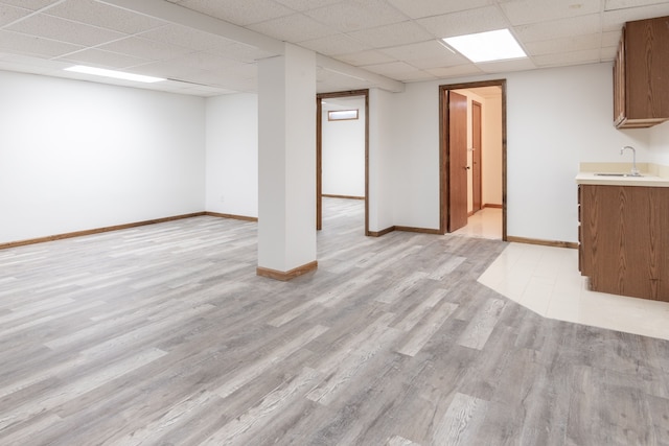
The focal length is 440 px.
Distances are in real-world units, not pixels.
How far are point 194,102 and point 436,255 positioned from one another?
16.2 ft

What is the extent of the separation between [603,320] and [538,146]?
286 centimetres

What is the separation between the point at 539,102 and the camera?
16.6ft

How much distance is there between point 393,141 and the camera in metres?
6.08

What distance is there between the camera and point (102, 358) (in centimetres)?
229

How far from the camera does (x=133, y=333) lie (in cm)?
262

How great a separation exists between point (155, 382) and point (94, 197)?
4852mm

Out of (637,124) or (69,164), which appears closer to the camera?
(637,124)

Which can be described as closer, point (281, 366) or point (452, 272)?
point (281, 366)

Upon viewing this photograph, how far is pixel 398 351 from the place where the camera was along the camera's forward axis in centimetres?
236

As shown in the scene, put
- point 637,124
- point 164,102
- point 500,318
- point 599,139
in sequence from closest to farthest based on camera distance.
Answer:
point 500,318
point 637,124
point 599,139
point 164,102

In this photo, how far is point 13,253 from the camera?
488 cm

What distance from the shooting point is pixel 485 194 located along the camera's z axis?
8539 millimetres

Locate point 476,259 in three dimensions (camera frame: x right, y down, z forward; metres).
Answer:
(1.44, 0.37, 4.45)

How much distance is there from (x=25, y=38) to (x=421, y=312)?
11.7ft

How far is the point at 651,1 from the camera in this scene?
281 cm

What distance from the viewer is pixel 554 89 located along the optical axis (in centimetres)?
496

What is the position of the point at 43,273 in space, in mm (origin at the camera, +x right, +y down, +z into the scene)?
(-2668, 460, 4020)

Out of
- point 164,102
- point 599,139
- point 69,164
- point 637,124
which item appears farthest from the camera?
point 164,102

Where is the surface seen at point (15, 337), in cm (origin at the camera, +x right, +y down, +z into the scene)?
(-187, 67, 256)

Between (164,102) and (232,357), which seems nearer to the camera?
(232,357)

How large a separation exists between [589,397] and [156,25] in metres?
3.27

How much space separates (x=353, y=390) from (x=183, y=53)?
10.4ft
